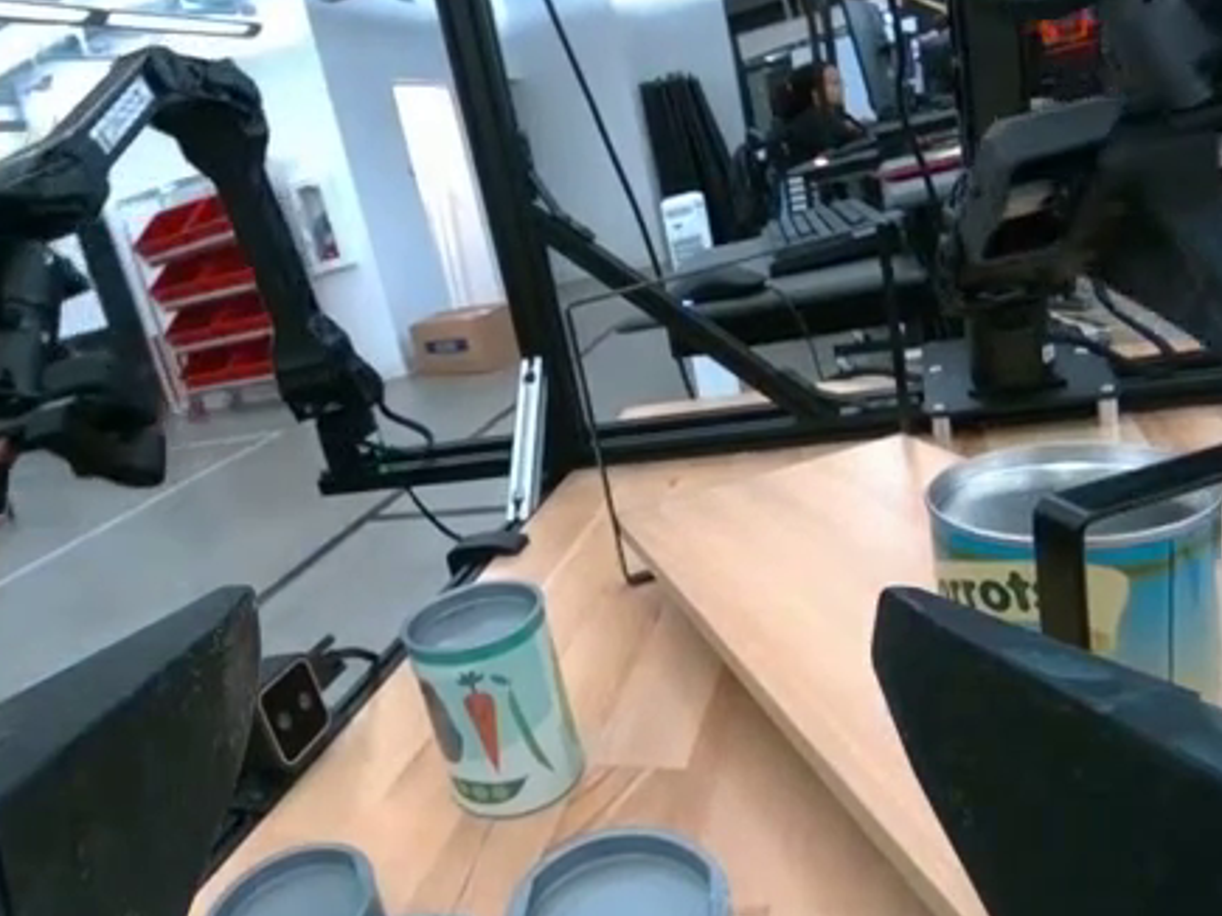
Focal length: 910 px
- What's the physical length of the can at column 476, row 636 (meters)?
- 0.10 m.
